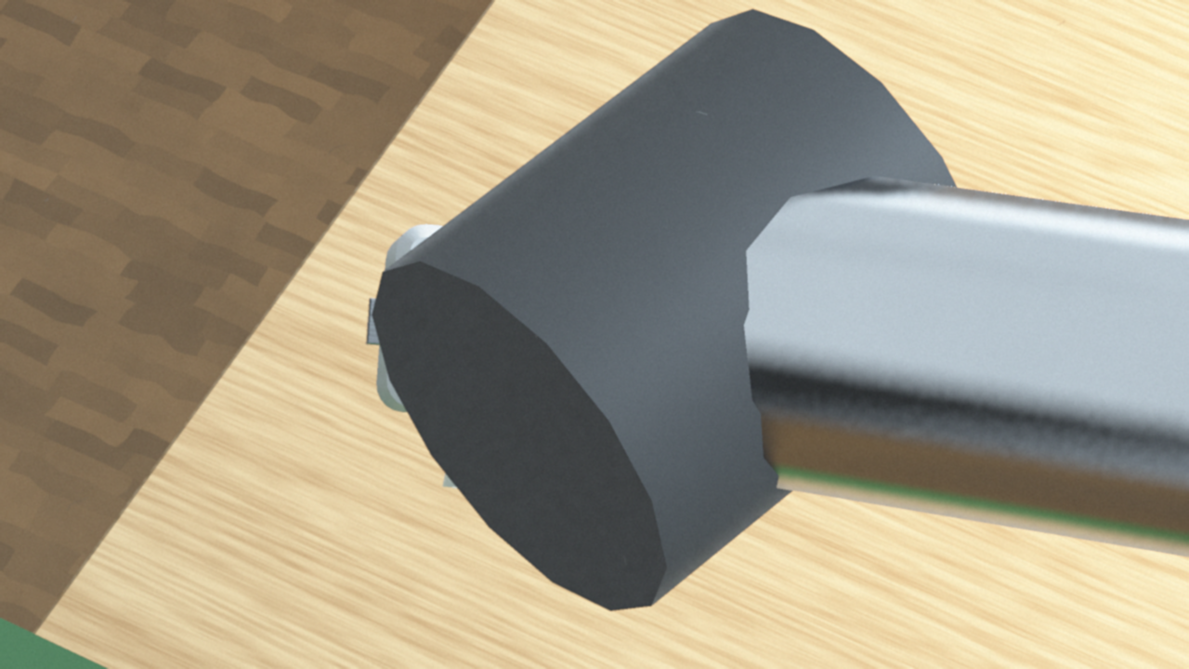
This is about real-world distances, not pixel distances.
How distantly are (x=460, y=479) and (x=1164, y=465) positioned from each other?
20.2 cm

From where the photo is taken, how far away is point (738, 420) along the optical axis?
1.239 metres

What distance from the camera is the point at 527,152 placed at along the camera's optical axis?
2.071 metres

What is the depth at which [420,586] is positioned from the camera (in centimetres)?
194.7

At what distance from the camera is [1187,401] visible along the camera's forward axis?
46.82 inches

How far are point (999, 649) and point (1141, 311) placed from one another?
0.739 m

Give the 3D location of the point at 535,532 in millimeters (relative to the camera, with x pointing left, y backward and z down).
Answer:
(15, -1292, 50)

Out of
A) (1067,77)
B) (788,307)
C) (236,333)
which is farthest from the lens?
(236,333)

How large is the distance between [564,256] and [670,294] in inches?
1.06

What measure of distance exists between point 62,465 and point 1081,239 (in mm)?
1702

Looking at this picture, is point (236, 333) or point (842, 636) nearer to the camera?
point (842, 636)

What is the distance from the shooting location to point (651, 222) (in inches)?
48.86

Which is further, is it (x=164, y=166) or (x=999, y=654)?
(x=164, y=166)

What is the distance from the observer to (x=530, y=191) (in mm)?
1257

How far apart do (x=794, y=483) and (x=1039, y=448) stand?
7.7 cm

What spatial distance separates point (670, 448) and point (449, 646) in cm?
71.1

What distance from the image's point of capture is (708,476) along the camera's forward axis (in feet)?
4.065

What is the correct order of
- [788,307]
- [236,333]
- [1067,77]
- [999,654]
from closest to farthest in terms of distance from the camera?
[788,307], [999,654], [1067,77], [236,333]

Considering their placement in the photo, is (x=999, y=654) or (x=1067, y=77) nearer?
(x=999, y=654)

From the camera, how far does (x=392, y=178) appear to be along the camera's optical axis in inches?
81.25

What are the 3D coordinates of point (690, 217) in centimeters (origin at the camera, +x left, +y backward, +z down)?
(-2.3, -124.2, -2.8)

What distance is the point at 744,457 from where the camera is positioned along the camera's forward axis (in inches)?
49.05

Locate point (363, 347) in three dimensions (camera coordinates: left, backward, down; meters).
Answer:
(0.090, -2.014, 0.005)
